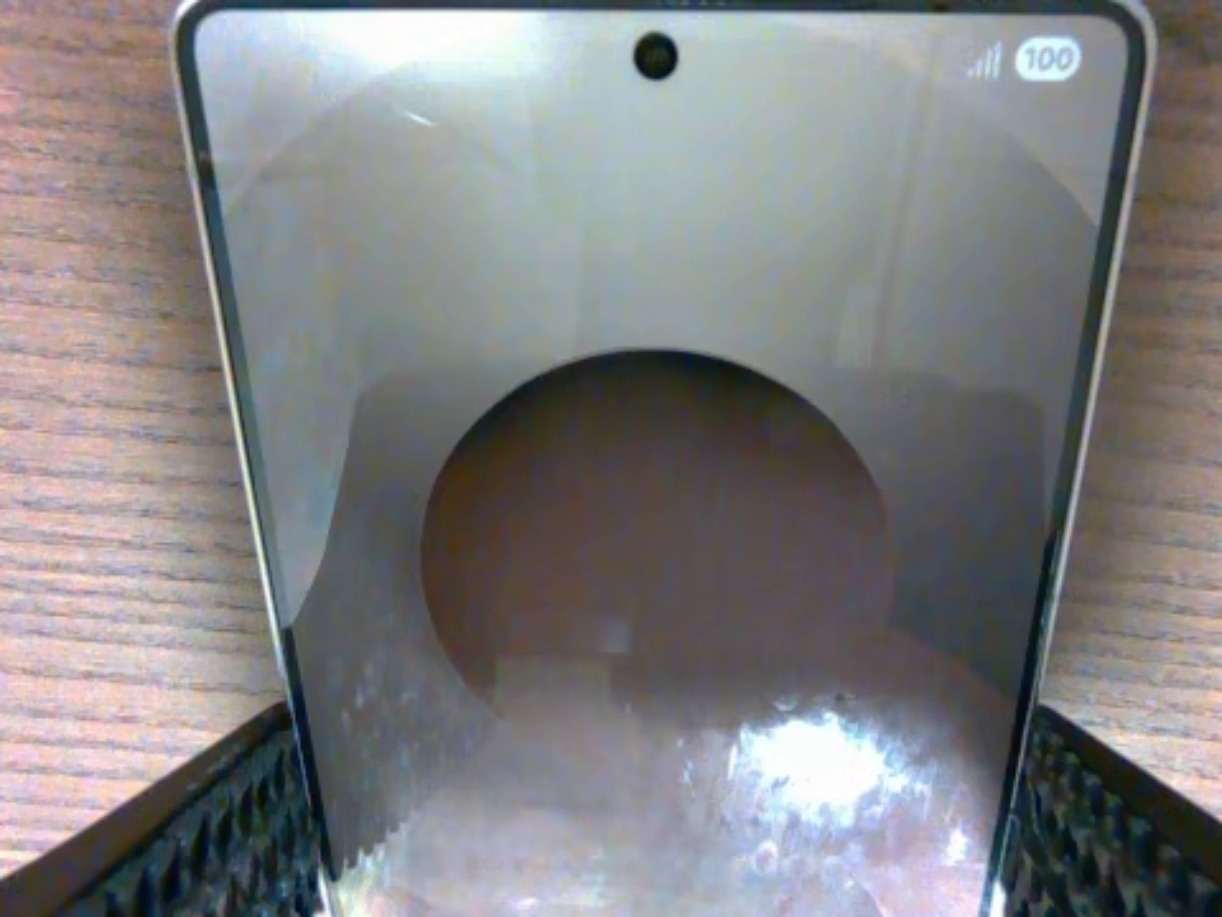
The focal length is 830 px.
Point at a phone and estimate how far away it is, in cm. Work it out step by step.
Pixel: (660, 258)
Endpoints: (243, 457), (1083, 457)
Span in the image = 1083 − 243 = 840 px
True span ≈ 7.6 cm
Distance = focal length × true span ÷ span in the image = 830 × 7.6 ÷ 840 = 7.5 cm
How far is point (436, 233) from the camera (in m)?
0.068
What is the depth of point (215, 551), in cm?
8.8
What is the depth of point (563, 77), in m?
0.064
